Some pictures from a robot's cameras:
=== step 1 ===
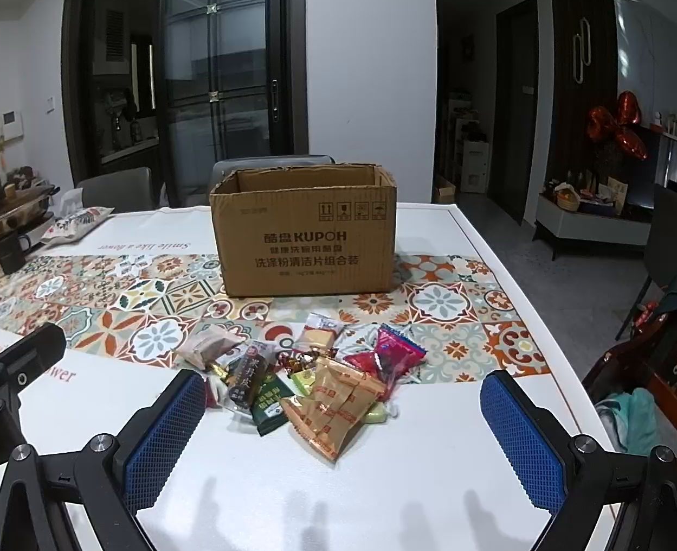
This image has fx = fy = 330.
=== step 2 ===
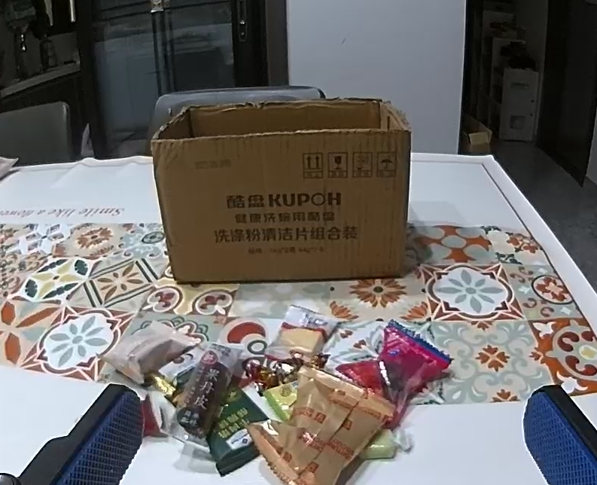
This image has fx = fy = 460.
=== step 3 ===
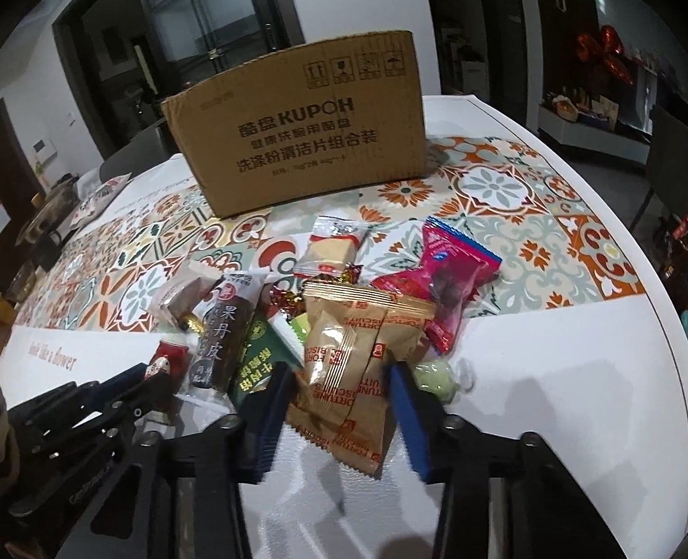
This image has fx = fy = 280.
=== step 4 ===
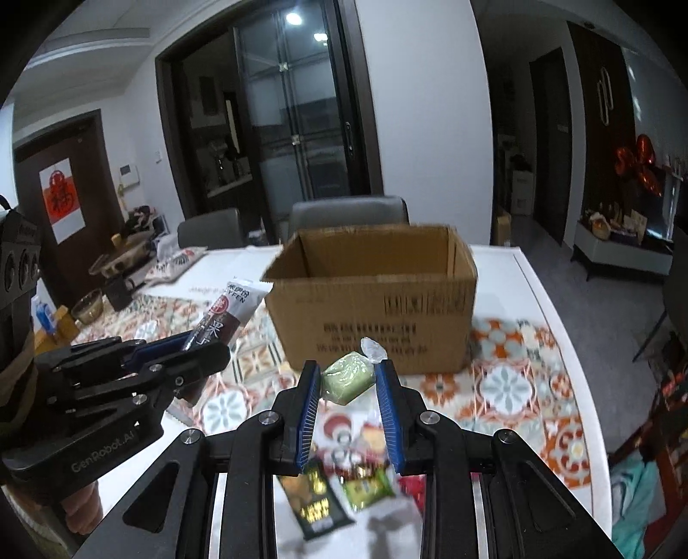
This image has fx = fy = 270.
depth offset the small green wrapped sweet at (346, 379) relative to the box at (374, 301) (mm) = -153
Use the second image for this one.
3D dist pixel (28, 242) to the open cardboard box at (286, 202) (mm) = 410
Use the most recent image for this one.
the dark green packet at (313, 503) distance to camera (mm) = 201
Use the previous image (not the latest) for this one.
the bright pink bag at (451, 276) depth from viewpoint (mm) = 146
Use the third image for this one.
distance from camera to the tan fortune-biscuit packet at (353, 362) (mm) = 111
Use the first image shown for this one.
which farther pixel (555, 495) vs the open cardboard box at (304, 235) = open cardboard box at (304, 235)
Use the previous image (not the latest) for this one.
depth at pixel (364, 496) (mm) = 105
